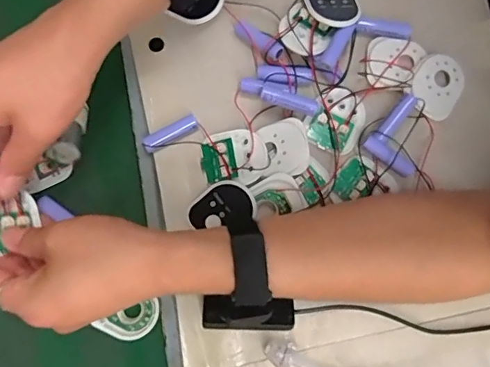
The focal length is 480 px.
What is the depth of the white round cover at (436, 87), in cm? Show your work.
Edges: (453, 58), (422, 113)
True span ≈ 5.5 cm
Span in pixels = √((453 − 422)² + (113 − 58)²) = 63 px
Distance = focal length × true span / span in pixels = 480 × 5.5 / 63 = 41.9 cm
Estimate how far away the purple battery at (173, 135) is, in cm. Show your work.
Edges: (144, 147), (196, 120)
True span ≈ 5.2 cm
Span in pixels = √((196 − 144)² + (147 − 120)²) = 59 px
Distance = focal length × true span / span in pixels = 480 × 5.2 / 59 = 42.3 cm
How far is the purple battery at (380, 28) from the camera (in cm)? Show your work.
Edges: (355, 25), (412, 31)
True span ≈ 5.1 cm
Span in pixels = √((412 − 355)² + (31 − 25)²) = 57 px
Distance = focal length × true span / span in pixels = 480 × 5.1 / 57 = 42.9 cm
